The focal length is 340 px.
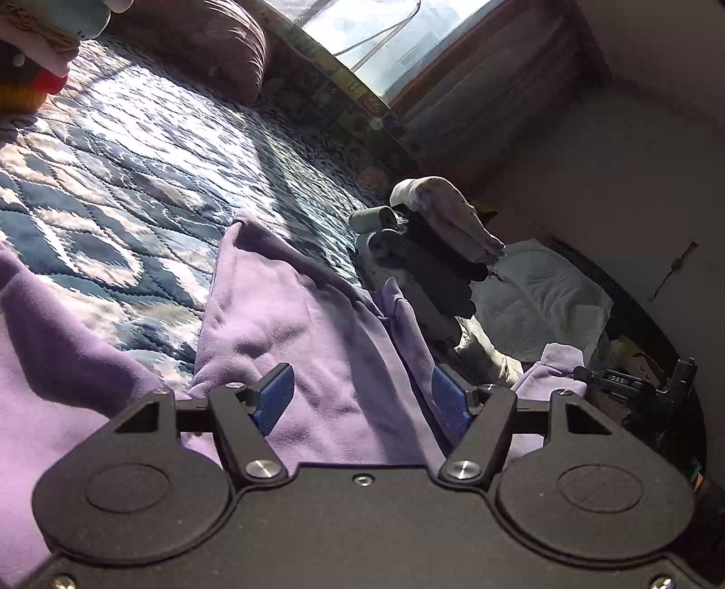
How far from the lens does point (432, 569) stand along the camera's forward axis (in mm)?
37

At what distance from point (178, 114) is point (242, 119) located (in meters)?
0.384

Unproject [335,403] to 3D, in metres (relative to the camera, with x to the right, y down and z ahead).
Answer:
(-0.021, 0.083, 0.242)

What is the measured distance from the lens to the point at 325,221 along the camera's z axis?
63.2cm

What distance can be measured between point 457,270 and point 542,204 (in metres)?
1.428

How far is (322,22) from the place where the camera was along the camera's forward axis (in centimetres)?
127.8

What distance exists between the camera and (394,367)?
0.372 m

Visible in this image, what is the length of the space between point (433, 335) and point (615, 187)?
156.9 cm

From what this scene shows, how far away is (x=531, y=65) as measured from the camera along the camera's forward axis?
153.3cm

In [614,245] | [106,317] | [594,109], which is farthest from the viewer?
[594,109]

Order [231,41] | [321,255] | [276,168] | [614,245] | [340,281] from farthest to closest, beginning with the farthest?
1. [614,245]
2. [231,41]
3. [276,168]
4. [321,255]
5. [340,281]

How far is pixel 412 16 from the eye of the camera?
52.12 inches

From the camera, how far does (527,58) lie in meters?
1.501

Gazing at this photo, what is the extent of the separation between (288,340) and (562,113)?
7.882 ft

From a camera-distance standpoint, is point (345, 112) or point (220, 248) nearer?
point (220, 248)

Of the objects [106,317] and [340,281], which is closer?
[106,317]

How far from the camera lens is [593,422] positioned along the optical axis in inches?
2.84

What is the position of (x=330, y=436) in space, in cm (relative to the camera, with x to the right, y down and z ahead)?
(-2.3, 9.8, 21.4)

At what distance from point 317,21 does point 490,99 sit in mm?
1061

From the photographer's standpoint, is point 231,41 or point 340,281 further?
point 231,41

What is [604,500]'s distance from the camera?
43 millimetres

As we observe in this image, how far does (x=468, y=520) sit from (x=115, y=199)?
0.301 metres

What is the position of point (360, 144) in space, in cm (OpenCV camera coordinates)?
(-2.1, -81.3, 174.0)
